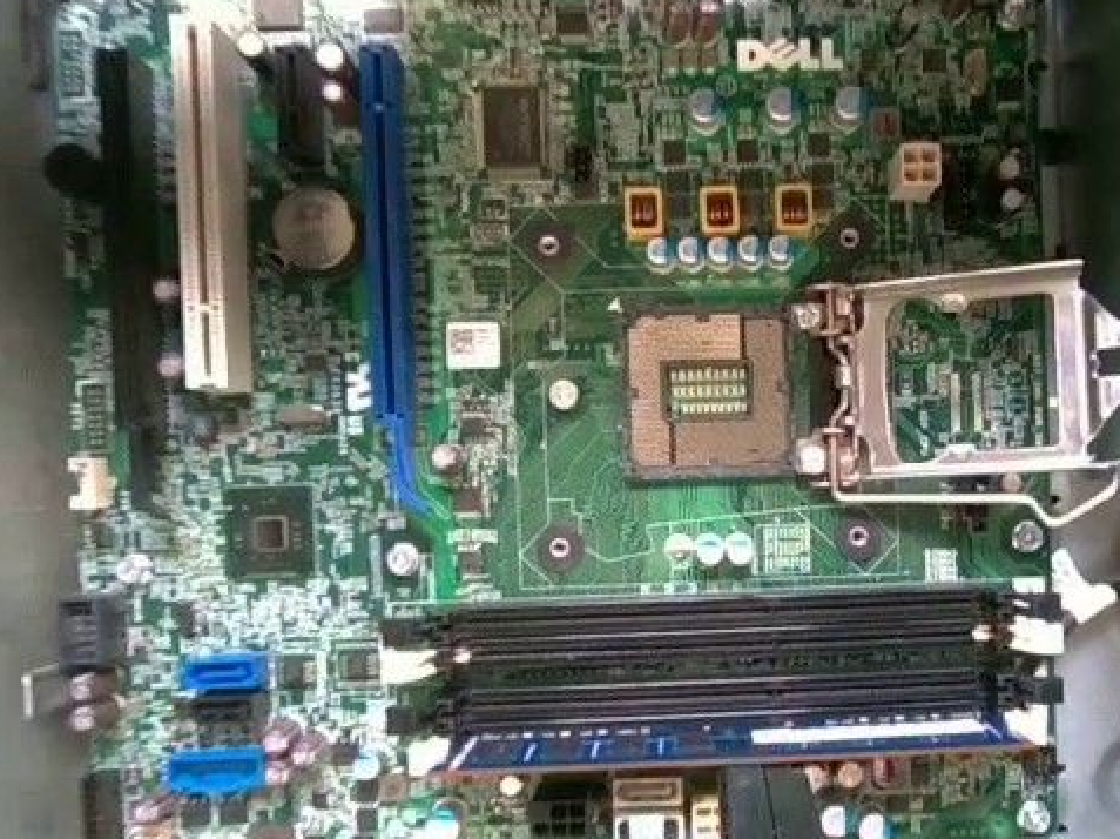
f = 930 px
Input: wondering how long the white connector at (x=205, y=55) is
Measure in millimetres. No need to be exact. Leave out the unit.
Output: 86
